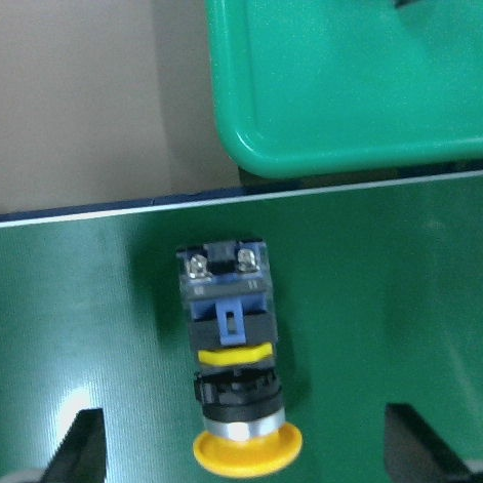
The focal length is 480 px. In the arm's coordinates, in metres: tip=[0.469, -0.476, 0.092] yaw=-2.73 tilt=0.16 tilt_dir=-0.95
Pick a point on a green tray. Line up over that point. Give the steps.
Green tray: pixel (330, 86)
Spot straight below the gripper: (240, 415)
Gap right in the image ≈ 0.053 m
Gap up in the image ≈ 0.145 m
Image right, in the arm's axes = (cos(yaw), sin(yaw)) = (cos(-2.73), sin(-2.73)) = (-0.916, -0.400)
Image up, in the arm's axes = (-sin(yaw), cos(yaw)) = (0.400, -0.916)
Move = gap right × image right + gap up × image up = 0.053 × (-0.916, -0.400) + 0.145 × (0.400, -0.916) = (0.009, -0.154) m
New position = tip + move = (0.469, -0.476) + (0.009, -0.154) = (0.478, -0.630) m
Distance to move = √(0.009² + (-0.154)²) = 0.154 m
Lined up before moving (within 0.02 m)? 0.154 ≥ 0.02, so no
